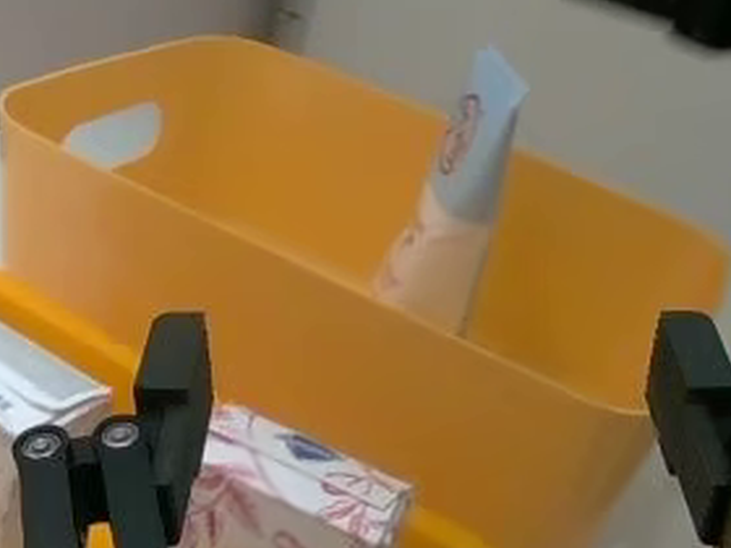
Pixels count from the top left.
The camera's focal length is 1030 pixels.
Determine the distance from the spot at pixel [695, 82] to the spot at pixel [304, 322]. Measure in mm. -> Roughly 420 mm in a straight line.
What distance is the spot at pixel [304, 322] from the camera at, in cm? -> Roughly 36.8 cm from the viewpoint.
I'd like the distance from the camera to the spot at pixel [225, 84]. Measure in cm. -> I'd say 56.7 cm.
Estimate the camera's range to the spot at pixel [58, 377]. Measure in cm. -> Approximately 29.7 cm.
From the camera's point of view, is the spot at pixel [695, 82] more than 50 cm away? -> yes
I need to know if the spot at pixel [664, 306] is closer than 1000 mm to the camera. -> yes
